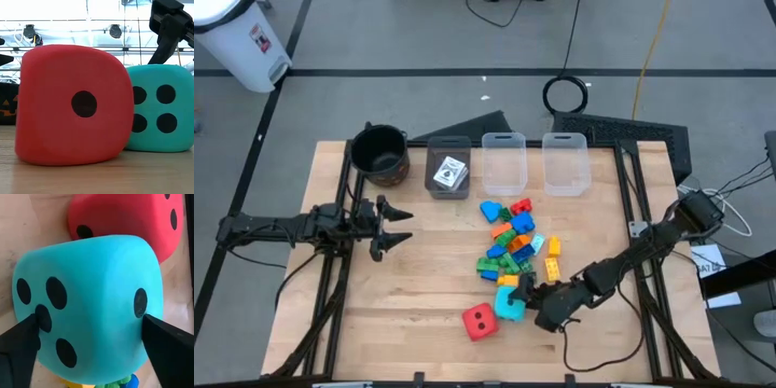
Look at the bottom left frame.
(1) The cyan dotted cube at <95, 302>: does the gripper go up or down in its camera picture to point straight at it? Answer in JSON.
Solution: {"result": "up"}
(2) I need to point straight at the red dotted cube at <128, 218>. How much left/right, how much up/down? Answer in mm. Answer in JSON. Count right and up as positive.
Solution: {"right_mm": 31, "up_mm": 61}
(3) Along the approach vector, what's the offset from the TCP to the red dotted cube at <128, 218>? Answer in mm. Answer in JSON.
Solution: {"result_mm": 50}
